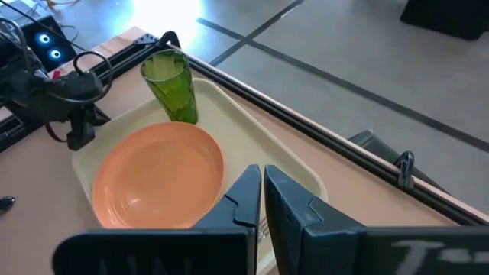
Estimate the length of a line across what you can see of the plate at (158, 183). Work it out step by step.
Real size ~ 22.8 cm
Opposite edges: (96, 175), (223, 175)
Size in the image = 223 - 96 = 127 px
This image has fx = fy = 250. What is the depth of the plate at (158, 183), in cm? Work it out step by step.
Distance = focal length * real size / size in the image = 250 * 22.8 / 127 = 44.9 cm
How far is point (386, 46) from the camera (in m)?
2.21
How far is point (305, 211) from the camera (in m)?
0.07
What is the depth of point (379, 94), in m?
1.89
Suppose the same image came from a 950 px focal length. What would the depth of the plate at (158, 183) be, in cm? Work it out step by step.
Distance = focal length * real size / size in the image = 950 * 22.8 / 127 = 170.6 cm
